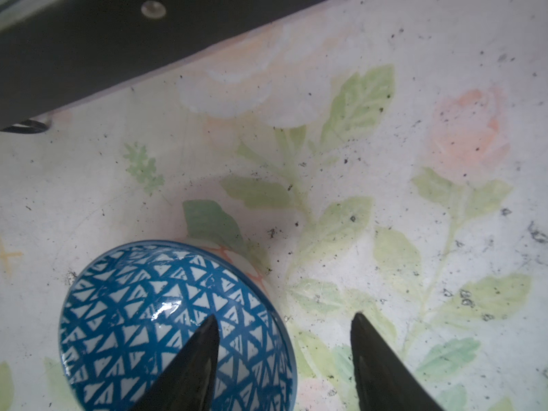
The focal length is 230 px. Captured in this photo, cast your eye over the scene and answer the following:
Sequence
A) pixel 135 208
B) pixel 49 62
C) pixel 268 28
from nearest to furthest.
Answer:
pixel 49 62 → pixel 268 28 → pixel 135 208

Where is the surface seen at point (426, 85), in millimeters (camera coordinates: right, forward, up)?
(85, 122, 62)

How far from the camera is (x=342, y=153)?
0.446 ft

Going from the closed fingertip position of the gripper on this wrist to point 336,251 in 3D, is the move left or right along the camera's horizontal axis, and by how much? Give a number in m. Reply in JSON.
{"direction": "right", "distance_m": 0.036}

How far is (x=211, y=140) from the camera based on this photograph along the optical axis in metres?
0.148

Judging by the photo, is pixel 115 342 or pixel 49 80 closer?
pixel 49 80

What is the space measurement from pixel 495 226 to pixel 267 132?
0.145 metres

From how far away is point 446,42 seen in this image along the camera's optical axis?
0.382ft

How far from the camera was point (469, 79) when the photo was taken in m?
0.118

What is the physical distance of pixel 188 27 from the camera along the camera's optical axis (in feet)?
0.334

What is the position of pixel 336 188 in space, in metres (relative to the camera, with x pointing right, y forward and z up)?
(0.039, 0.141, 0.010)

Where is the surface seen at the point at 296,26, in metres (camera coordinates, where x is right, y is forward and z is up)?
(0.013, 0.128, 0.095)

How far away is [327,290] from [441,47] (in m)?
0.148

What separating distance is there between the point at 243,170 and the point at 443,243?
0.130 metres

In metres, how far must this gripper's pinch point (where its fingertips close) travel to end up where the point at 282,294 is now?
0.065

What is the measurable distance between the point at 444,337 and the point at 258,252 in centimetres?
13.2

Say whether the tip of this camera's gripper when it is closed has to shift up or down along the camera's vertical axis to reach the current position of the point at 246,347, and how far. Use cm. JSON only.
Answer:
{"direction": "down", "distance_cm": 3.9}

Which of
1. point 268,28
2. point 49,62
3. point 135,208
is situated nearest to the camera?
point 49,62

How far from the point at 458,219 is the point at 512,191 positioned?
3.1cm

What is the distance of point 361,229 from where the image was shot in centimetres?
14.2

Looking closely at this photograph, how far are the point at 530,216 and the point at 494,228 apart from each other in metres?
0.019

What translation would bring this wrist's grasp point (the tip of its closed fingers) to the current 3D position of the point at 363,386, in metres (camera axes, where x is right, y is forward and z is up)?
(0.029, -0.010, -0.014)

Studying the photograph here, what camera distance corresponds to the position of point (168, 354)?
16.0cm

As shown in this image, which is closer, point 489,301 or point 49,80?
point 49,80

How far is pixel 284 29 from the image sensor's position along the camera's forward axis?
0.129 meters

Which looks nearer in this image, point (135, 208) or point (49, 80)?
point (49, 80)

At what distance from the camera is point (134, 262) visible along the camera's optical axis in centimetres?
12.9
